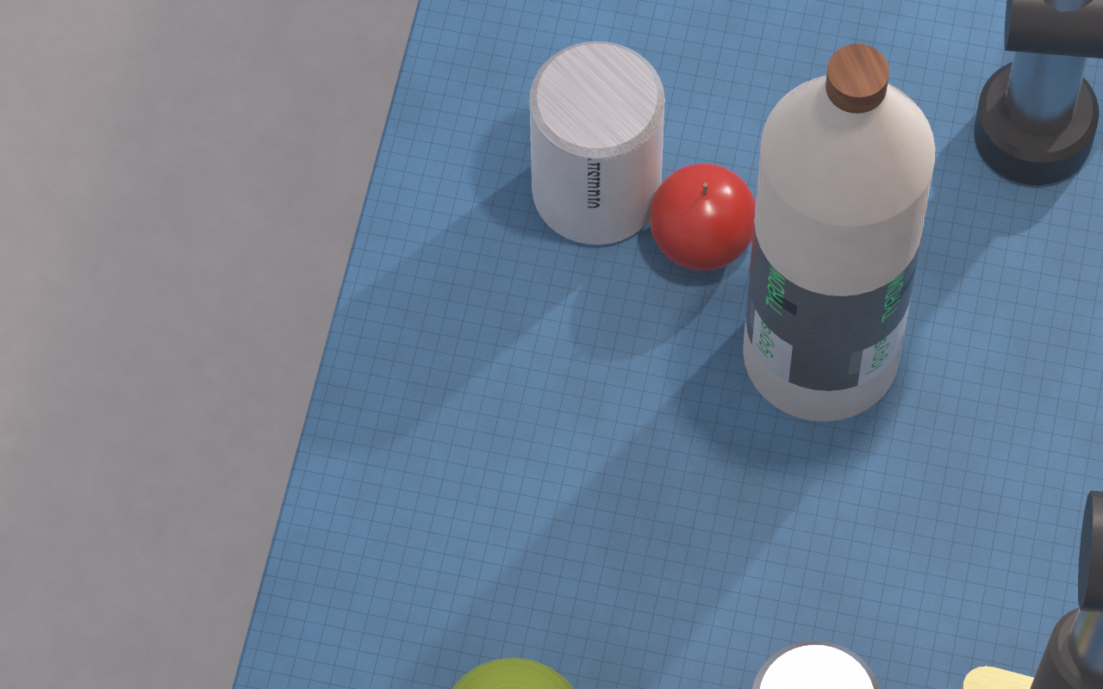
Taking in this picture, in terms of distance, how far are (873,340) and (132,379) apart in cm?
126.1

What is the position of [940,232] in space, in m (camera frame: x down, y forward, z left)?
(-0.064, 2.084, -0.222)

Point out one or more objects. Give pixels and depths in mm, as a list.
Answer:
- can (596,141): 1986 mm

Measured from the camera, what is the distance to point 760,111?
212.0cm

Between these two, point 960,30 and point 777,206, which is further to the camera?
point 960,30

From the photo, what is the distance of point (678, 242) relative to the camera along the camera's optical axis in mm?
2037

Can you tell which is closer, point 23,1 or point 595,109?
point 595,109

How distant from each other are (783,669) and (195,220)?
1.418 metres

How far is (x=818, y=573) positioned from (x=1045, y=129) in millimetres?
289

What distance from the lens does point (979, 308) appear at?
206.3 cm

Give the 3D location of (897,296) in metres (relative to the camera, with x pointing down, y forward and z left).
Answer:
(-0.025, 1.924, -0.182)

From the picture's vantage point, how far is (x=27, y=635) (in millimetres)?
2997

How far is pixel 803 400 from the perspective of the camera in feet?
6.605

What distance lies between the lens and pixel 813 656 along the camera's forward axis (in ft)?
6.042

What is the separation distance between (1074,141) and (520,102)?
319 mm

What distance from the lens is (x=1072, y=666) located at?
1.638 m

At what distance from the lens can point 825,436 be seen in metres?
2.029
